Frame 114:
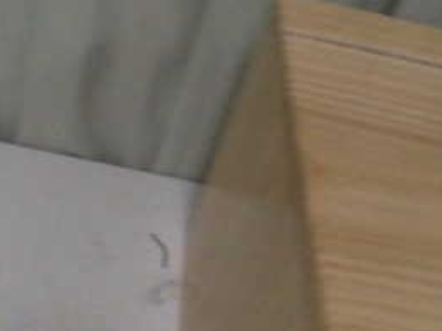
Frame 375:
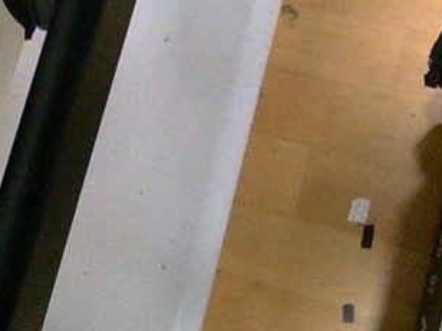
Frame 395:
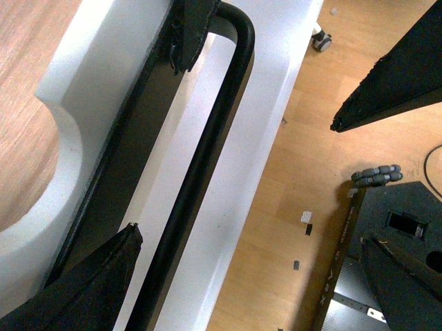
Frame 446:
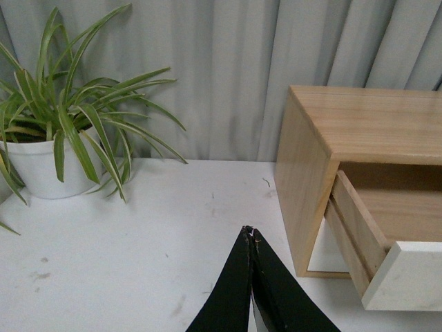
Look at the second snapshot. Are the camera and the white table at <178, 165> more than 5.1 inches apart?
Yep.
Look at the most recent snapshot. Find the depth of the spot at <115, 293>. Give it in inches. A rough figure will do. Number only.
15
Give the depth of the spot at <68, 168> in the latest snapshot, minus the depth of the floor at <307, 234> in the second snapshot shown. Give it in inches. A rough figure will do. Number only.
-18
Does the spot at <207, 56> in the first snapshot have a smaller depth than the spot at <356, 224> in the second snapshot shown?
Yep.
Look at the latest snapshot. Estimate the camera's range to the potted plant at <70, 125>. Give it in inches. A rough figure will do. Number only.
17
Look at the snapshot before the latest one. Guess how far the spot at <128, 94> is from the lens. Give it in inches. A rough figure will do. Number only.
4
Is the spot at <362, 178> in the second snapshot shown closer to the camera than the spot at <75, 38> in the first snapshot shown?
Nope.
